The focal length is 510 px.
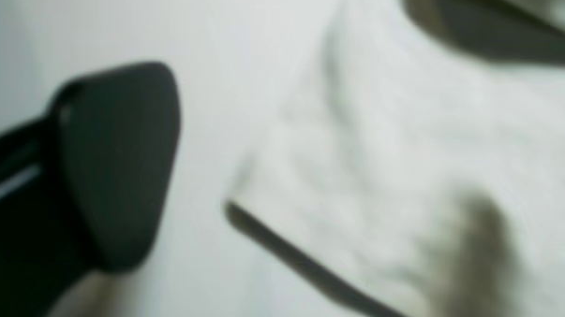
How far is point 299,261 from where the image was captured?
0.162 metres

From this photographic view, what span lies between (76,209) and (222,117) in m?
0.099

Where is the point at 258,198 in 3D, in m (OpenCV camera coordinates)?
(-0.007, 0.013, 0.167)

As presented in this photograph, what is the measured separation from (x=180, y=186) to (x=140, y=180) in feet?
0.268

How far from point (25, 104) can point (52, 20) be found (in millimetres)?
31

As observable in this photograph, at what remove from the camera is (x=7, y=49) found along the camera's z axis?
0.194 m

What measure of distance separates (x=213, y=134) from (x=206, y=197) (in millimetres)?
21

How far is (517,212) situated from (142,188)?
11.1 cm

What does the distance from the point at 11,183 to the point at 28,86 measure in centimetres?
13.4

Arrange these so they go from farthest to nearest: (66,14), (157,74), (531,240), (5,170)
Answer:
(66,14) → (531,240) → (157,74) → (5,170)

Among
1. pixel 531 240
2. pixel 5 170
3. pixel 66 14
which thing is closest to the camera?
pixel 5 170

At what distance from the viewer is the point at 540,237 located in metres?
0.147

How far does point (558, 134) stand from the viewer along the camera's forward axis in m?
0.150

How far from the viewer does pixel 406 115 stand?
16.1 centimetres

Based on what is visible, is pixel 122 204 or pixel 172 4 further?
pixel 172 4

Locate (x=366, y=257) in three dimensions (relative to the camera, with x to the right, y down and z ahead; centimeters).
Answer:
(2.6, 3.1, 15.8)

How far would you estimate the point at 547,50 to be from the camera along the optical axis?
15.4cm

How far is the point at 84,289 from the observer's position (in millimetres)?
175

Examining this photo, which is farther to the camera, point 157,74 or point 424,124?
point 424,124

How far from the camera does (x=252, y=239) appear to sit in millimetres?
166

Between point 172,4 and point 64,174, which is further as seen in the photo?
point 172,4

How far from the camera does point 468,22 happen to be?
161mm

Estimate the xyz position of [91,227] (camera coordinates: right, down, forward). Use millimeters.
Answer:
(-26, 10, 80)
